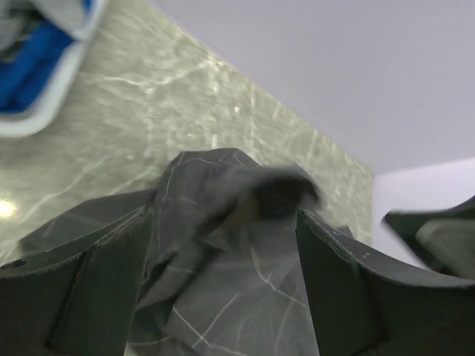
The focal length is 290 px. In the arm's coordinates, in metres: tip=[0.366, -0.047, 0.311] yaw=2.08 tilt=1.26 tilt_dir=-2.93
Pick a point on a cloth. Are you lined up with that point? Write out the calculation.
Cloth: at (24, 76)
Spot straight below the gripper: (74, 238)
Gap right in the picture ≈ -0.088 m
Gap up in the picture ≈ 0.137 m
Picture right, in the arm's axes = (cos(yaw), sin(yaw)) = (cos(2.08), sin(2.08)) = (-0.487, 0.873)
Picture up, in the arm's axes = (-sin(yaw), cos(yaw)) = (-0.873, -0.487)
Move = gap right × picture right + gap up × picture up = -0.088 × (-0.487, 0.873) + 0.137 × (-0.873, -0.487) = (-0.077, -0.144) m
New position = tip + move = (0.366, -0.047) + (-0.077, -0.144) = (0.289, -0.191) m
Length of the move = √((-0.077)² + (-0.144)²) = 0.163 m
Lined up (within 0.02 m)? 0.163 ≥ 0.02, so no
